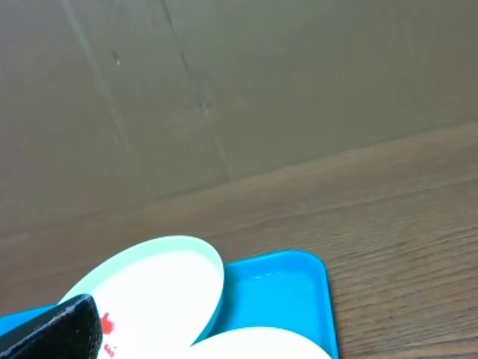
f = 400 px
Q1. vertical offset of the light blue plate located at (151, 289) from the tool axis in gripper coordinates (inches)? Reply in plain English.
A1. For the arm to point straight at the light blue plate located at (151, 289), its up/down shift in the gripper frame is 8.6 in down.

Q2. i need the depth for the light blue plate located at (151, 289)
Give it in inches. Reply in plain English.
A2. The light blue plate located at (151, 289) sits 16.5 in from the camera.

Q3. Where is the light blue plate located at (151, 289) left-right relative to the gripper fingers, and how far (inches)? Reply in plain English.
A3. Relative to the jaws, the side-to-side position of the light blue plate located at (151, 289) is 5.8 in left.

